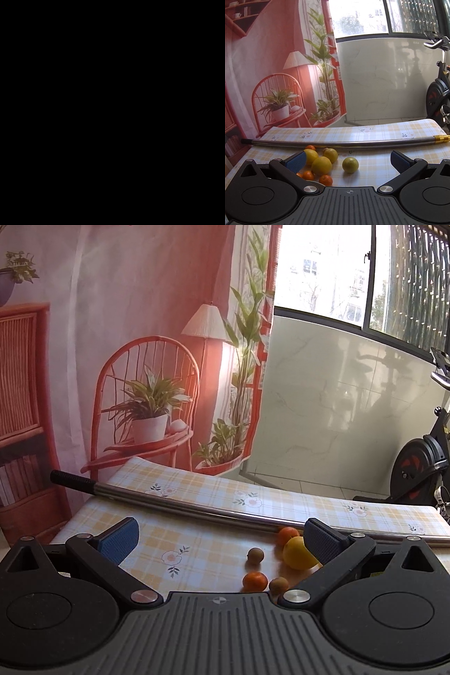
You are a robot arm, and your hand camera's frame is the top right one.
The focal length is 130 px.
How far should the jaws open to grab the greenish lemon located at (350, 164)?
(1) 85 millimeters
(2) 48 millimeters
2

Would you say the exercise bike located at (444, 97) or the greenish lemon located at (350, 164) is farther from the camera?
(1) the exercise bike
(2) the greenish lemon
1

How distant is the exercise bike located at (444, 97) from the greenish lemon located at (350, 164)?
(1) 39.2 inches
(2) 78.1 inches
1

